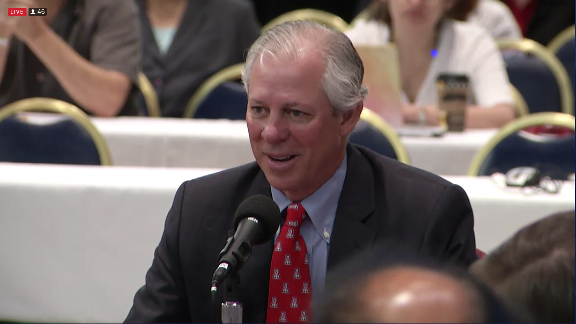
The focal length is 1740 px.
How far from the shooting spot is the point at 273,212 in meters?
2.85

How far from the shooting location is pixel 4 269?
475 cm

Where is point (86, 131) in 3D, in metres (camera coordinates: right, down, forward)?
(-0.71, -0.11, 6.16)

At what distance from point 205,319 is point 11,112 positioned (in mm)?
3052

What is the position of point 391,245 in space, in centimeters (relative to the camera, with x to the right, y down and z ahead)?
(12, 9, 196)

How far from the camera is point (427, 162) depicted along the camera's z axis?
6.88 meters

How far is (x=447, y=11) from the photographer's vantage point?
26.9 feet

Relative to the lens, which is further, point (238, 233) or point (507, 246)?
point (238, 233)

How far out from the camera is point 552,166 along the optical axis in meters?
5.60

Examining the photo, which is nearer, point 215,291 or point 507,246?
point 507,246

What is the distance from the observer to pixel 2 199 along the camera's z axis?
4.71 metres

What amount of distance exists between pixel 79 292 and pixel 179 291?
3.94 ft

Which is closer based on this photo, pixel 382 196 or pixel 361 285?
pixel 361 285

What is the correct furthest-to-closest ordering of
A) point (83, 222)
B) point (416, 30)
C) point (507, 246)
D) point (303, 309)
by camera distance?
point (416, 30), point (83, 222), point (303, 309), point (507, 246)

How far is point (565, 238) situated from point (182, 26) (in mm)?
7627

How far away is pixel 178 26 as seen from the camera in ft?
30.4

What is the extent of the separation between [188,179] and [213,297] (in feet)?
6.82

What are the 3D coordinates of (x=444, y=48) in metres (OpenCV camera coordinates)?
(0.72, -0.52, 8.09)

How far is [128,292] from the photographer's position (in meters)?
4.64

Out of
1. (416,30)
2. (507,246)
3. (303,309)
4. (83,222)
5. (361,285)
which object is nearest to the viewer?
(361,285)

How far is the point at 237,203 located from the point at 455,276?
2.16 metres

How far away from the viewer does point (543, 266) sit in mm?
1617

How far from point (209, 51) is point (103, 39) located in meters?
1.75
